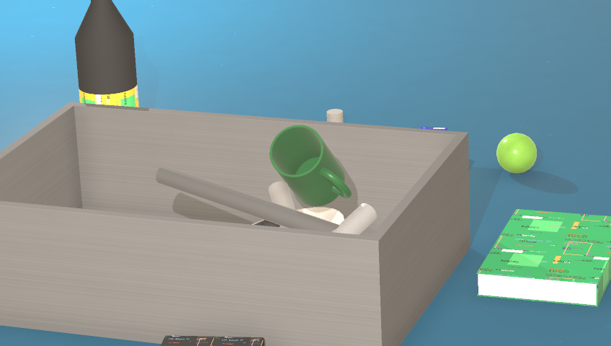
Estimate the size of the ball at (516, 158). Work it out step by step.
Real size ≈ 6.0 cm
Edges: (516, 133), (516, 173)
Size in the image = 173 − 133 = 40 px
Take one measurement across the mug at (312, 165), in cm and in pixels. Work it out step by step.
Real size ≈ 7.0 cm
Edges: (287, 184), (331, 153)
Size in the image = √((331 − 287)² + (184 − 153)²) = 54 px
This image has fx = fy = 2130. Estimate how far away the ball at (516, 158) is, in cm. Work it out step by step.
Depth = focal length × real size / size in the image = 2130 × 6.0 / 40 = 319.5 cm
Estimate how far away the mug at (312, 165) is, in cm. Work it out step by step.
Depth = focal length × real size / size in the image = 2130 × 7.0 / 54 = 276.1 cm
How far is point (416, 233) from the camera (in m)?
2.70
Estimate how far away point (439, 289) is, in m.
2.82
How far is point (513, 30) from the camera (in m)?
3.93
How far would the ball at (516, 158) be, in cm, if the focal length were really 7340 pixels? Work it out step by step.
Depth = focal length × real size / size in the image = 7340 × 6.0 / 40 = 1101.0 cm
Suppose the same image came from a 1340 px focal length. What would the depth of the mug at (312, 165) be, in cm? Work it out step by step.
Depth = focal length × real size / size in the image = 1340 × 7.0 / 54 = 173.7 cm
